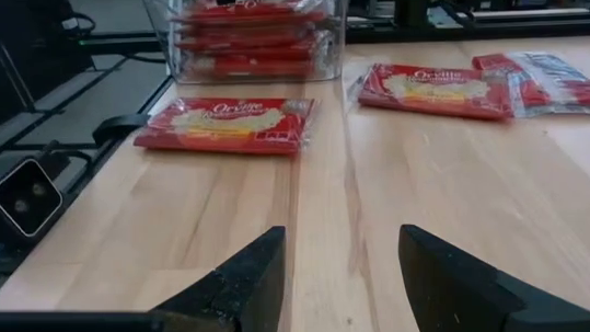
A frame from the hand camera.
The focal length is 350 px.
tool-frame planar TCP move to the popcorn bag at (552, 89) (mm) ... 247 right / 13 up
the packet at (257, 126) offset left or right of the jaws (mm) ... 58 left
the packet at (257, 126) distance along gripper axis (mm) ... 235
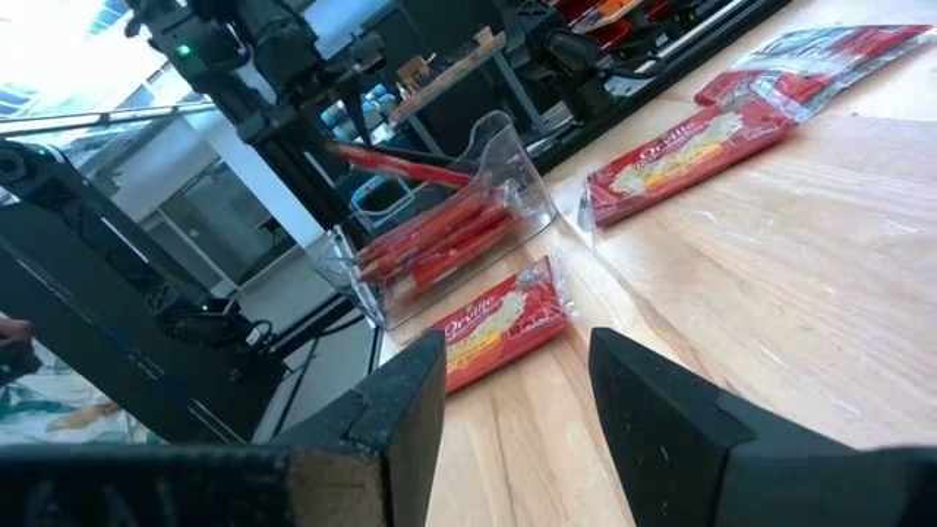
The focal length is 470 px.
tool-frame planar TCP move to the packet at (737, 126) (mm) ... 197 right / 28 up
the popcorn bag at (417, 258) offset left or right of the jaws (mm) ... 66 left
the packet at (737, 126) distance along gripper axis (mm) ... 286
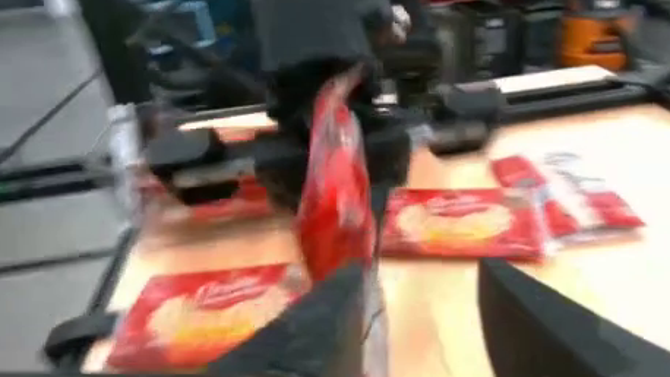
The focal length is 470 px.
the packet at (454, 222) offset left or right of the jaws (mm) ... 67 right
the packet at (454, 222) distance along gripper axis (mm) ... 327
